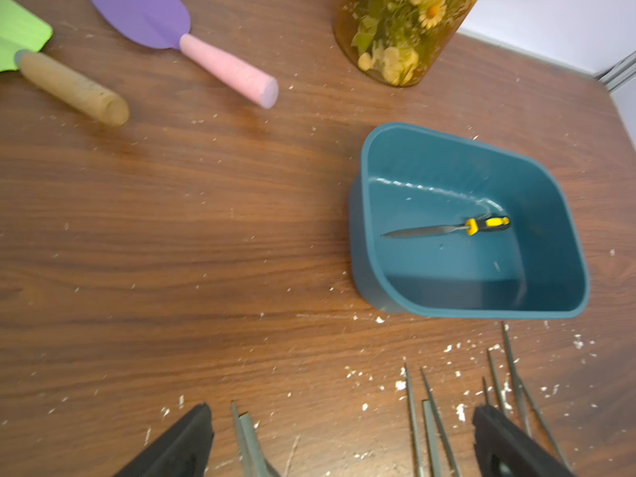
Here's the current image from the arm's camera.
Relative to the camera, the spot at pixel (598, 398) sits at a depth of 28.2 centimetres.
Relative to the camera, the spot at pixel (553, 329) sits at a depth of 29.8 centimetres.
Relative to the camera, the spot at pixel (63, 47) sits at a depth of 26.3 centimetres.
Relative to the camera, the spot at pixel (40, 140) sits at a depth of 23.2 centimetres.
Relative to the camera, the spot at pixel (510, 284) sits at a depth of 29.5 centimetres.
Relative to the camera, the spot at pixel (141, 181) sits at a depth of 24.0 centimetres.
